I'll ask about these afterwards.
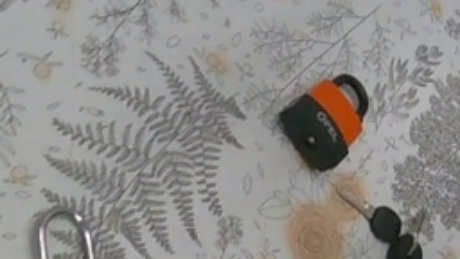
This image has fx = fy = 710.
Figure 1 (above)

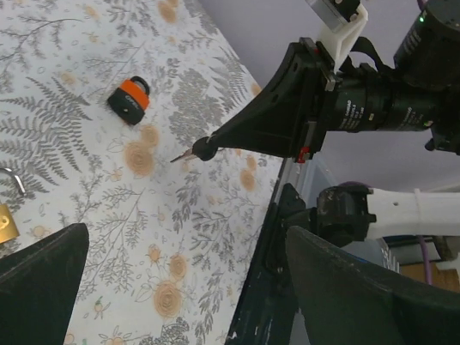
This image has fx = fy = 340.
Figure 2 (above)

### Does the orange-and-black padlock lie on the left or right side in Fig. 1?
right

